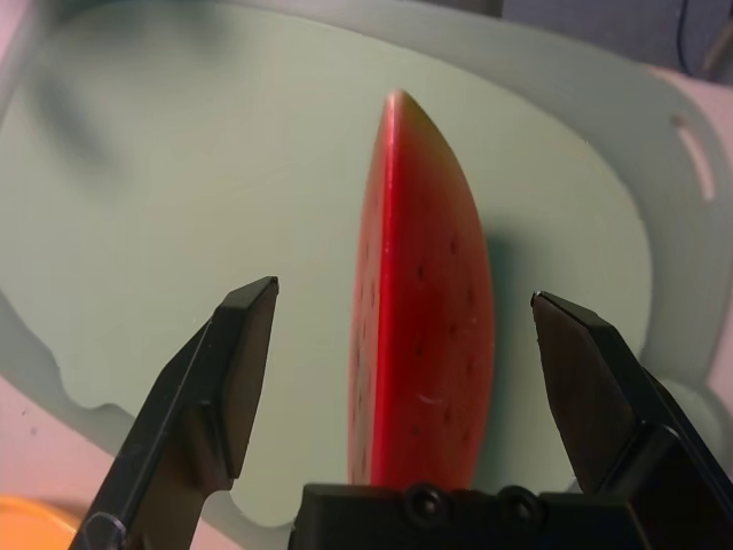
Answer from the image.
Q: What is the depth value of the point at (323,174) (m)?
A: Approximately 0.182 m.
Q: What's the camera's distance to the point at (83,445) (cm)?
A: 22.0 cm or so.
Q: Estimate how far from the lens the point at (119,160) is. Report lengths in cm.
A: That's 22.0 cm.
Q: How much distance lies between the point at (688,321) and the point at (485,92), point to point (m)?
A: It's about 0.101 m.
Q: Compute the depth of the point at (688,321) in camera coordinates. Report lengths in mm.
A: 140 mm or so.
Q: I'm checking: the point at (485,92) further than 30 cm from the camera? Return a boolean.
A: False
